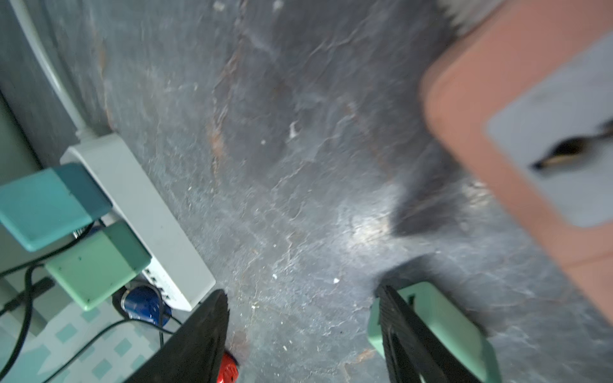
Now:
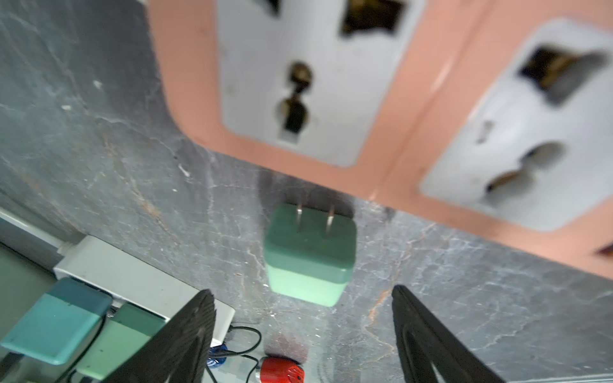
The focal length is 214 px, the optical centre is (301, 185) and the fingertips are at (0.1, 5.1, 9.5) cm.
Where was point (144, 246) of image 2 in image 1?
[172, 176]
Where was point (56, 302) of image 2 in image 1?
[58, 184]
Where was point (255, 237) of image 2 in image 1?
[308, 228]
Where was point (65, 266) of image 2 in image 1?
[82, 152]
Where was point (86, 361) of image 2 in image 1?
[59, 261]
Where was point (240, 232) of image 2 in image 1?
[296, 215]
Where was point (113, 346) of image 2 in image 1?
[93, 260]
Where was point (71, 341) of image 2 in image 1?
[55, 233]
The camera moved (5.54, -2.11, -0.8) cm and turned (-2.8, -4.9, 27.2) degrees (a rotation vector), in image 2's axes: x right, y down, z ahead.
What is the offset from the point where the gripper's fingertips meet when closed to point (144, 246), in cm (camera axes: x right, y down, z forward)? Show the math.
Match in image 1: (172, 176)
Lens distortion: small
Without the rotation = (172, 176) rotated by (2.8, 4.9, -27.2) degrees = (203, 220)
Parallax in x = 203 - 144 = 59 px
Pixels from centre = 203 - 301 = -98 px
Depth = (focal length * move right - pixels from centre * move ahead) / parallax = (214 * 5.54 - (-98) * (-0.8)) / 59 = (1185.56 - 78.4) / 59 = 1107.16 / 59 = 18.8 cm
Right of the camera: about -13.8 cm
Down from the camera: about 5.0 cm
From the fingertips = (right, down, depth) - fingertips = (-13.8, 5.0, 18.8) - (0.1, 5.1, 9.5) = (-13.9, -0.1, 9.3) cm
Between the fingers? no
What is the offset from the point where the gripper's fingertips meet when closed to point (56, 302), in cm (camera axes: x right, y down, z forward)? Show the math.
Match in image 1: (58, 184)
Lens distortion: small
Without the rotation = (58, 184) rotated by (2.8, 4.9, -27.2) degrees = (119, 271)
Parallax in x = 119 - 56 = 63 px
Pixels from centre = 119 - 301 = -182 px
Depth = (focal length * move right - pixels from centre * move ahead) / parallax = (214 * 5.54 - (-182) * (-0.8)) / 63 = (1185.56 - 145.6) / 63 = 1039.96 / 63 = 16.5 cm
Right of the camera: about -18.8 cm
Down from the camera: about 8.4 cm
From the fingertips = (right, down, depth) - fingertips = (-18.8, 8.4, 16.5) - (0.1, 5.1, 9.5) = (-18.9, 3.3, 7.0) cm
Between the fingers? no
